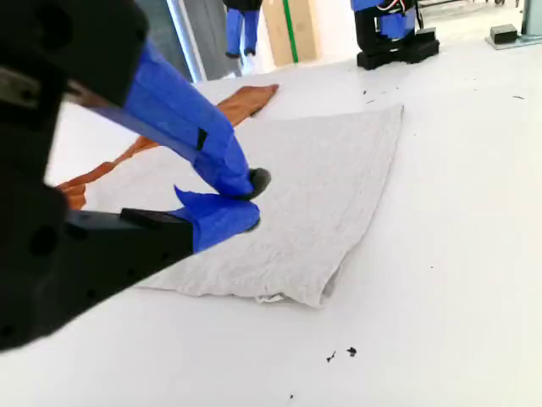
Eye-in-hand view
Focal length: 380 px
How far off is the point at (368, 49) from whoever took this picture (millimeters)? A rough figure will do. about 690 millimeters
